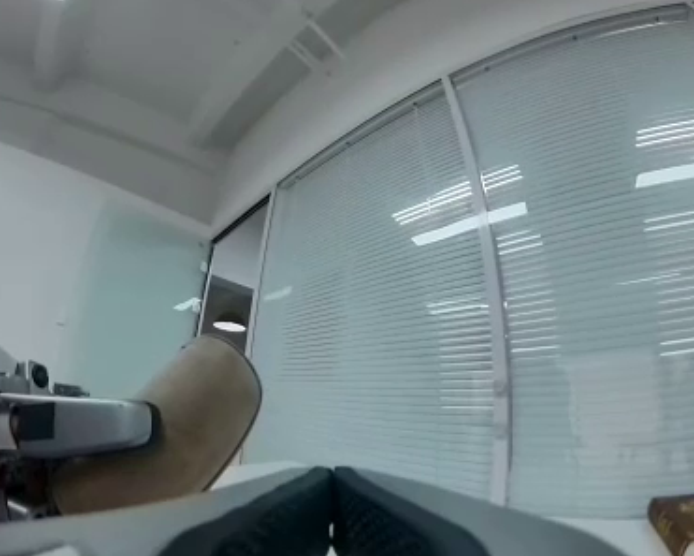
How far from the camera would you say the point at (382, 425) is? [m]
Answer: Approximately 0.751 metres.
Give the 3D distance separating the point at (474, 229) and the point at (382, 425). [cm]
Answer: Straight line: 63.6 centimetres.
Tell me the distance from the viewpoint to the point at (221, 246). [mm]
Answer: Roughly 2360 millimetres.
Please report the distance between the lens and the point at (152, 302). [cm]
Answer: The point at (152, 302) sits about 185.9 centimetres away.
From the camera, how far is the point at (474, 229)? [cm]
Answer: Its depth is about 80.4 centimetres.
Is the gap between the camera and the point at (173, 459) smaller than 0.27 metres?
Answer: yes
